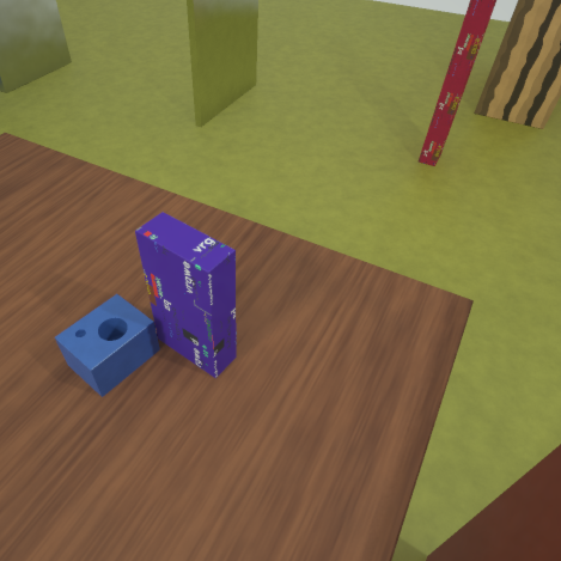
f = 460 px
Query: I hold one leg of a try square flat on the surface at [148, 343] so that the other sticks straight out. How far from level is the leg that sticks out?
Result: Approximately 0°
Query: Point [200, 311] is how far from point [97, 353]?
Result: Approximately 112 millimeters
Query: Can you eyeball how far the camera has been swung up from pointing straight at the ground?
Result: Approximately 45°
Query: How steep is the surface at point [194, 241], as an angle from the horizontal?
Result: Approximately 0°
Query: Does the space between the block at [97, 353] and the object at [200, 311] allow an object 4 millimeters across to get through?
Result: Yep
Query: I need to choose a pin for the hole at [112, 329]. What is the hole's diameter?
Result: Approximately 29 millimeters
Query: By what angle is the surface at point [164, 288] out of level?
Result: Approximately 90°
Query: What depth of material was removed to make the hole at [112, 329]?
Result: Approximately 30 millimeters
